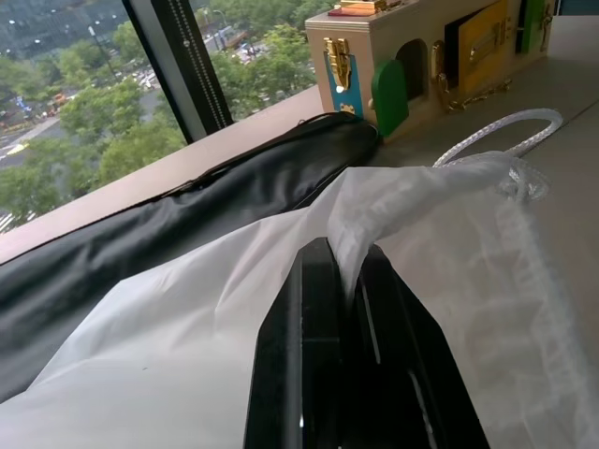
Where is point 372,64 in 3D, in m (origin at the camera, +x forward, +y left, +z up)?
(0.339, -0.067, 0.150)

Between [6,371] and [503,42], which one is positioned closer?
[6,371]

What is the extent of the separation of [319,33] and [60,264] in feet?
1.071

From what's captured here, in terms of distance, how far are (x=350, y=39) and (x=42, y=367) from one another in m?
0.350

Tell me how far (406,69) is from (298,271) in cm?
35.9

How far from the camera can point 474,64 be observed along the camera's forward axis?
0.384 m

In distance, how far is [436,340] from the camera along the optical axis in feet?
0.210

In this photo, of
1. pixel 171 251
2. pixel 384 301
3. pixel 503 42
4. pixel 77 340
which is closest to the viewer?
pixel 384 301

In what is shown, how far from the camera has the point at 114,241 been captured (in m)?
0.291

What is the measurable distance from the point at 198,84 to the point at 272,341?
880mm

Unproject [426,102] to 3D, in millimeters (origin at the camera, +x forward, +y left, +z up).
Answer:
(396, -135, 133)

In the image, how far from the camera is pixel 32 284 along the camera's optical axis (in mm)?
270

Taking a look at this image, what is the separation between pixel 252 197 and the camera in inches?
12.34

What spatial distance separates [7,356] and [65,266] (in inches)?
3.13

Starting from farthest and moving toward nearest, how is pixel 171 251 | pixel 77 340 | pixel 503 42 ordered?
1. pixel 503 42
2. pixel 171 251
3. pixel 77 340

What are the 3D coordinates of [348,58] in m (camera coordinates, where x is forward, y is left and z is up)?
(0.363, -0.047, 0.166)

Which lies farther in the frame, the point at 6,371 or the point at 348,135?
the point at 348,135

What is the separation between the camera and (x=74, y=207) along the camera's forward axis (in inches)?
16.18

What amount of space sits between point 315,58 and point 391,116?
120 millimetres

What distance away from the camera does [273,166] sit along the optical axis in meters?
0.339

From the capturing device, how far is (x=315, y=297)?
0.068m

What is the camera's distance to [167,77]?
34.13 inches

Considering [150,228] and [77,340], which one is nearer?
[77,340]
